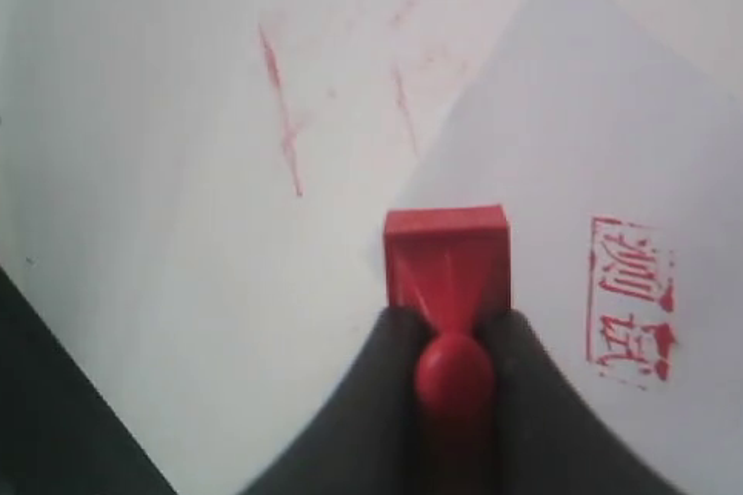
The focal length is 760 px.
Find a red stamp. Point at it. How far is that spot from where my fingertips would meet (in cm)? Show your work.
Where the fingertips would meet: pixel (439, 399), depth ≈ 12.0 cm
Red stamp: pixel (631, 340), depth ≈ 17.6 cm
Ahead = object depth - fingertip depth = 17.6 - 12.0 = 5.6 cm
Right of the fingertips ≈ 4.4 cm
Down from the fingertips ≈ 0.1 cm
Straight-line distance = sqrt(ahead^2 + right^2 + down^2) = sqrt(5.6^2 + 4.4^2 + 0.1^2) = 7.1 cm
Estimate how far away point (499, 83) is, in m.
0.181
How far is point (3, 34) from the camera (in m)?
0.296
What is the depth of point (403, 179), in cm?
20.3
